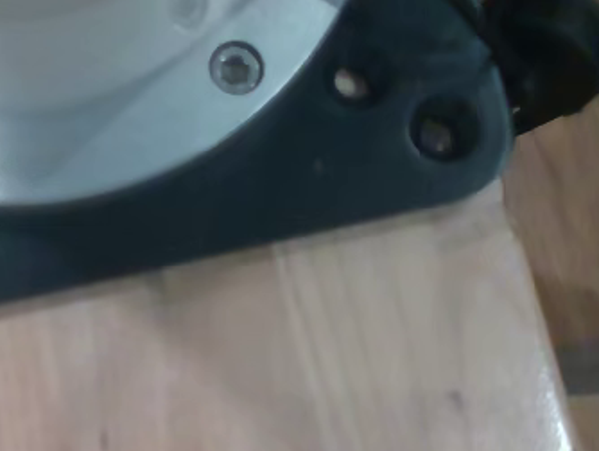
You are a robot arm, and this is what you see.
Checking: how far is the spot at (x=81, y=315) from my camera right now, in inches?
7.2 in.

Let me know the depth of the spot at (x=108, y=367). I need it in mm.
183 mm.

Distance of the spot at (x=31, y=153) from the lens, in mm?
151 mm.

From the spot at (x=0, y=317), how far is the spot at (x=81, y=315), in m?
0.014 m.

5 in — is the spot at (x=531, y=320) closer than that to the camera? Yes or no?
No.

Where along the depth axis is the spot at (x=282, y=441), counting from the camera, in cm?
18.7 cm.

